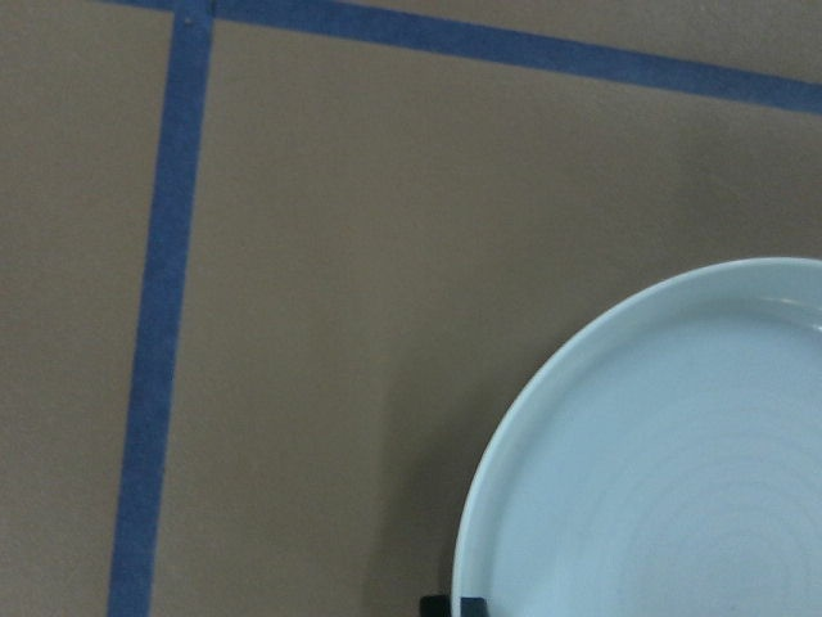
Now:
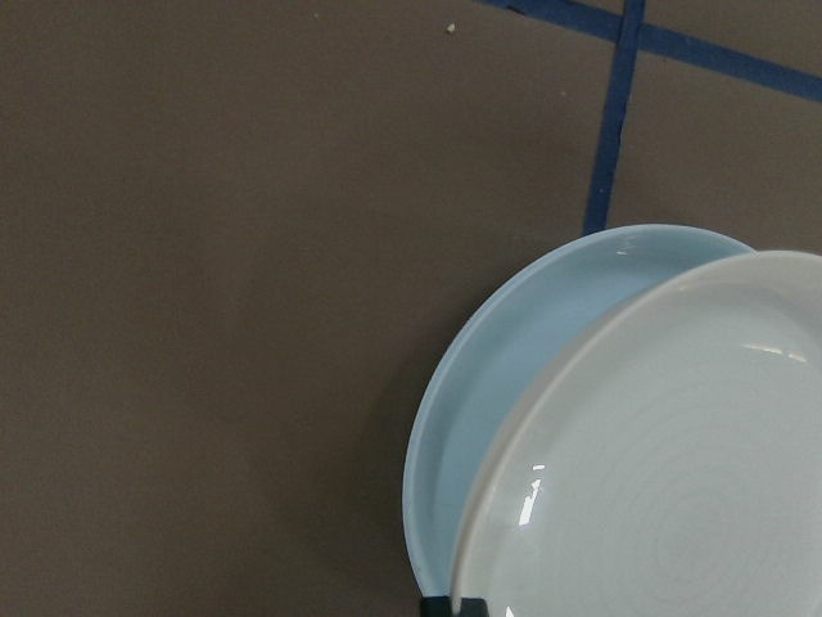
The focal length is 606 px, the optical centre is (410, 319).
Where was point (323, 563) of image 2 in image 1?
out of view
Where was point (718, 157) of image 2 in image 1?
out of view
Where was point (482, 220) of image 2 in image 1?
out of view
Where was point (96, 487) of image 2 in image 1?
out of view
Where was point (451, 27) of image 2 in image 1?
out of view
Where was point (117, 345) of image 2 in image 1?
out of view
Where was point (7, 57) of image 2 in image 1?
out of view
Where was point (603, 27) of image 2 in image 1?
out of view
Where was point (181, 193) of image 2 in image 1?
out of view
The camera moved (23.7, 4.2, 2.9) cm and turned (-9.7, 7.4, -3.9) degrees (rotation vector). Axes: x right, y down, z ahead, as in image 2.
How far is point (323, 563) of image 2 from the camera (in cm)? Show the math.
Match in image 1: out of view, so can't triangulate
Depth ≈ 23.5 cm
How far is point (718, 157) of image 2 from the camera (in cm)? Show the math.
Match in image 1: out of view, so can't triangulate
Depth ≈ 26.1 cm
